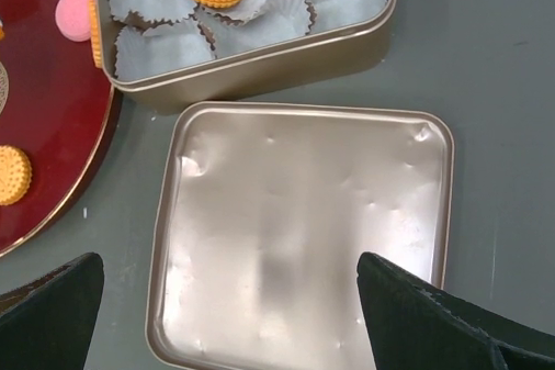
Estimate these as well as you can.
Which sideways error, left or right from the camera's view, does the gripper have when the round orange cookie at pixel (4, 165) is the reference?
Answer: right
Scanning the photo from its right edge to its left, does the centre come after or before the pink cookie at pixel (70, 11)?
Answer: before
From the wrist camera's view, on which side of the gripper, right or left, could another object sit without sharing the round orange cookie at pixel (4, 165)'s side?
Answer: right
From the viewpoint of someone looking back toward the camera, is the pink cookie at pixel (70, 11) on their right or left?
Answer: right
